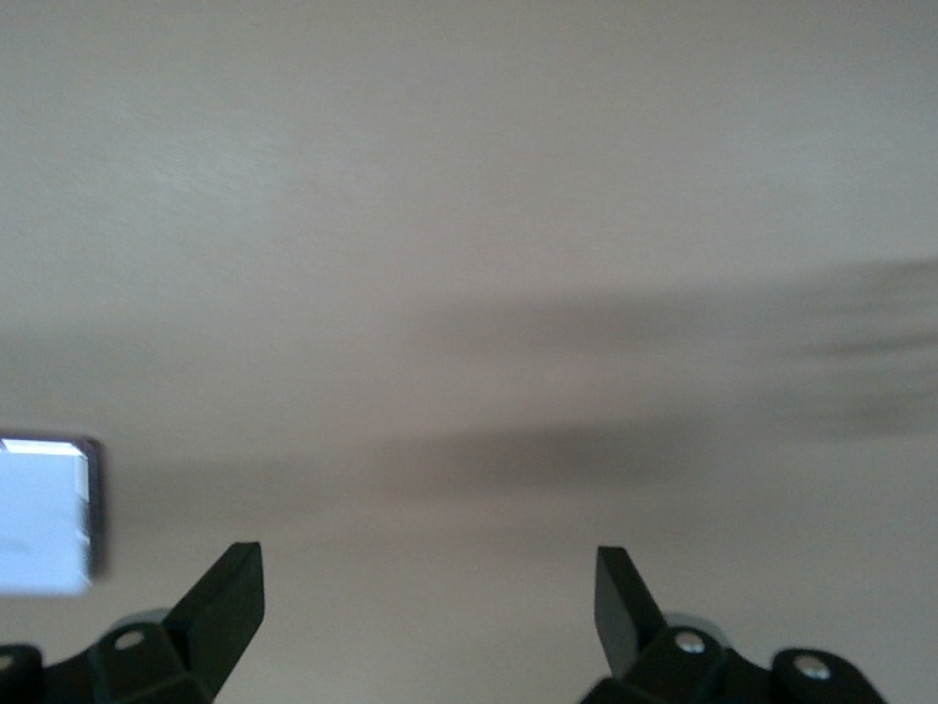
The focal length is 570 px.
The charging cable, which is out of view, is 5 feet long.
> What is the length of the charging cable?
5 feet
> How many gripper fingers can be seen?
There are two gripper fingers.
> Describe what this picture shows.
Two black gripper fingers reach in from the bottom over a plain, pale surface with soft shadows, and a shiny, dark-edged object that looks like a phone is partly visible at the left.
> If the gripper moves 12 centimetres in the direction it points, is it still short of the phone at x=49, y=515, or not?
yes
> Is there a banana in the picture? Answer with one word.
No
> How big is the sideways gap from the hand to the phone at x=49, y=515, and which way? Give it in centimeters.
From here, 22.4 centimetres left.
